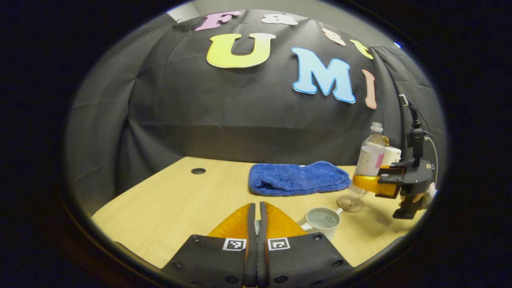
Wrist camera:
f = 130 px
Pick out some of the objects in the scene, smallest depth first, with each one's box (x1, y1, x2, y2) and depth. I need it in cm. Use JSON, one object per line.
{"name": "white mug", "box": [299, 207, 343, 240], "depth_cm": 17.1}
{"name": "blue towel", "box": [248, 161, 351, 196], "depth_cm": 35.9}
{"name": "blue letter", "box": [292, 47, 355, 103], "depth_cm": 48.2}

